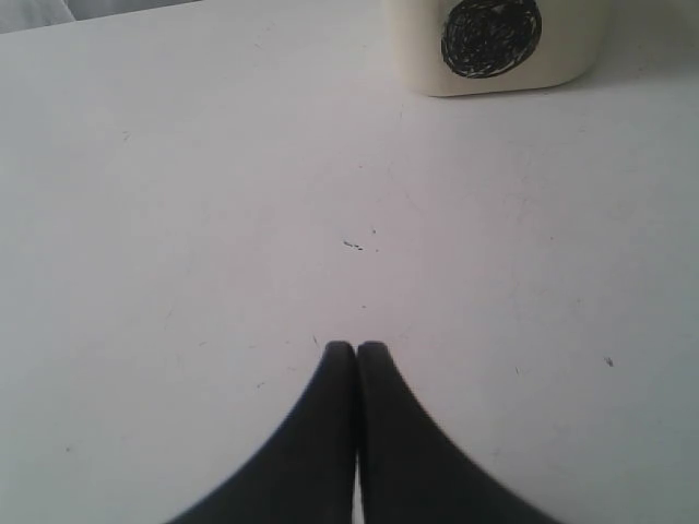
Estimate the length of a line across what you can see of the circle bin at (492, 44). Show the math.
Actual size ≈ 14.0 cm
Opposite edges: (394, 48), (599, 48)
Size in pixels = 599 − 394 = 205 px
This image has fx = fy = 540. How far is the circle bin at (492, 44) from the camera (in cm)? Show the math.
Distance from the camera = focal length × actual size / size in pixels = 540 × 14.0 / 205 = 36.9 cm
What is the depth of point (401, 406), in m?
0.088
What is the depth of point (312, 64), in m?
0.489
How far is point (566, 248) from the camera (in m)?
0.290
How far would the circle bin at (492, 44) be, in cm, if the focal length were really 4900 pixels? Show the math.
Distance from the camera = focal length × actual size / size in pixels = 4900 × 14.0 / 205 = 334.6 cm
